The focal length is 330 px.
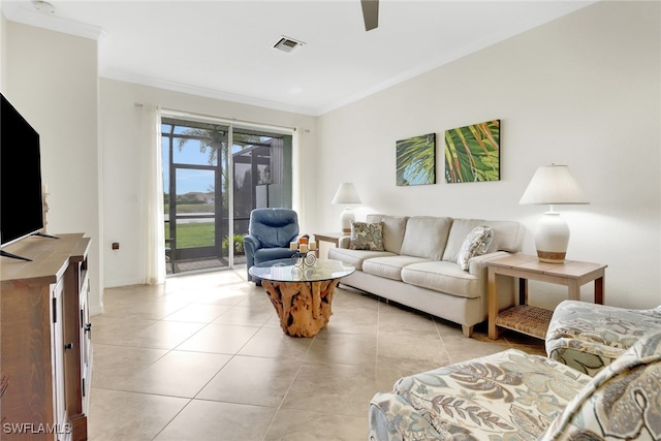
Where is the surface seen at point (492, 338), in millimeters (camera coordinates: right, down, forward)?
(1269, 924, 2580)

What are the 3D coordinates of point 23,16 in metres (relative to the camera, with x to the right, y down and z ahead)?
(-2.63, -1.75, 2.81)

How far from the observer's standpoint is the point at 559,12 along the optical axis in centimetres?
274

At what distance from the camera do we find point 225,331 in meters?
2.75

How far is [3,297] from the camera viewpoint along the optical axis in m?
0.91

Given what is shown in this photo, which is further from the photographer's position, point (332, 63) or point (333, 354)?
point (332, 63)

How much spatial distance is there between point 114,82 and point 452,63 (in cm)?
406

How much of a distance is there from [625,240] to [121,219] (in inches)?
204

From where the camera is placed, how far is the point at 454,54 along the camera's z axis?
3.53 meters

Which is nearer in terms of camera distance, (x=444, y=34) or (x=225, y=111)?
(x=444, y=34)

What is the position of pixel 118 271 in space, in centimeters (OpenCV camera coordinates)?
(-270, 64, 418)

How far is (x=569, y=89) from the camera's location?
107 inches

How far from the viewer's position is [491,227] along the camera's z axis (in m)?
3.05

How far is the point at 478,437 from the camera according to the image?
33.3 inches

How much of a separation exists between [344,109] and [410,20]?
2330 millimetres

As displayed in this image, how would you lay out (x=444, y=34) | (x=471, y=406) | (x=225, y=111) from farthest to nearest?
(x=225, y=111) → (x=444, y=34) → (x=471, y=406)

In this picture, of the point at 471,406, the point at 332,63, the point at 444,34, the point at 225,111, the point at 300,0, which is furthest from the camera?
the point at 225,111

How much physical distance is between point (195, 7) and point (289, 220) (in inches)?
106

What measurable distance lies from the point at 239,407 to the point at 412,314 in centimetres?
194

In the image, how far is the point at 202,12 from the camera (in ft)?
9.27

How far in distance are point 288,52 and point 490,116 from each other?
220cm

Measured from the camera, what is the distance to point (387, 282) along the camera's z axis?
331 cm

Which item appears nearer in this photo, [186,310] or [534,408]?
[534,408]
